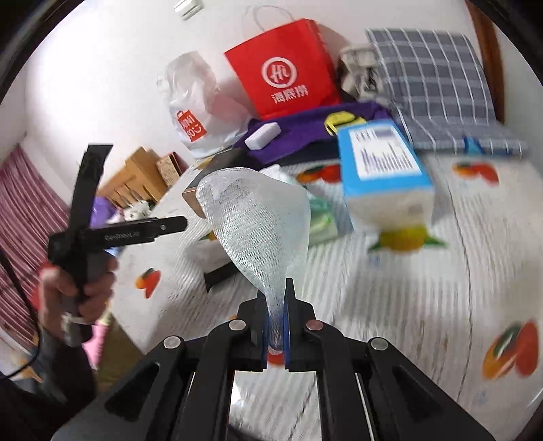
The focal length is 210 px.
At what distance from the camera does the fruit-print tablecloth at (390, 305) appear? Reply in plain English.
From the lens, the fruit-print tablecloth at (390, 305) is about 14.7 centimeters away.
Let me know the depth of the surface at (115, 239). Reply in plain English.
Looking through the camera, the surface at (115, 239) is about 14.8 centimeters away.
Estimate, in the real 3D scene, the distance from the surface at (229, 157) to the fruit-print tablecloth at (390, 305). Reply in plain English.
The actual distance between the surface at (229, 157) and the fruit-print tablecloth at (390, 305) is close to 32.3 centimeters.
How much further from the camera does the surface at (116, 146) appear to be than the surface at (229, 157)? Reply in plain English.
From the viewpoint, the surface at (116, 146) is farther than the surface at (229, 157) by approximately 60.6 centimeters.
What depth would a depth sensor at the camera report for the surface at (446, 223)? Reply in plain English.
The surface at (446, 223) appears at a camera distance of 16.7 centimeters.
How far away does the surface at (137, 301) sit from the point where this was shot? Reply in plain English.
The surface at (137, 301) sits 28.0 centimeters from the camera.
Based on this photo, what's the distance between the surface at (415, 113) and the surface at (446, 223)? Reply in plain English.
Going straight from the surface at (415, 113) to the surface at (446, 223) covers 27.4 centimeters.
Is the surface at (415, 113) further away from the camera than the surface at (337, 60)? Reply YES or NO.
NO
